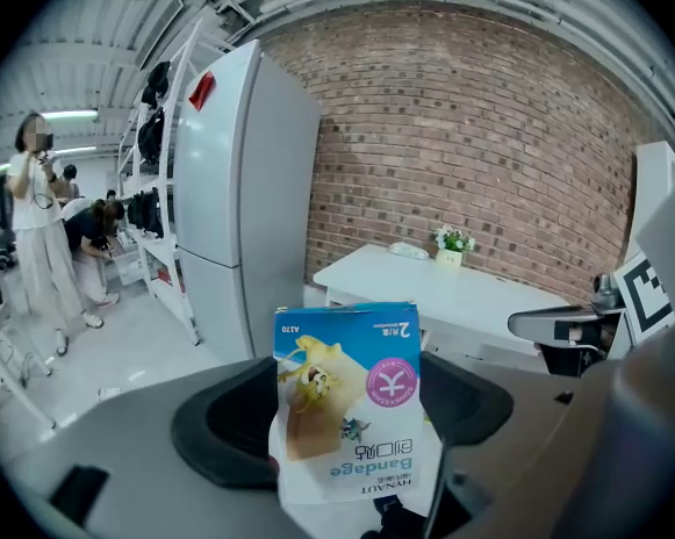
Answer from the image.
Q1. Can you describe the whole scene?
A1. In the foreground, a dark-tipped gripper holds a blue and white bandage box upside down. Behind it are a tall pale fridge and a white table with a potted plant against a brick wall. On the left, several people are near a white shelving rack, and one of them is standing and holding something up to their face.

Q2. What's the distance to the small blue bandage box at pixel (349, 403) from the camera position in mm?
A2. 77

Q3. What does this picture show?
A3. A gripper holds an upside-down box of bandages in a room with a fridge, a white table and a brick wall.

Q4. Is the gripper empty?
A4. No, it is holding a bandage box.

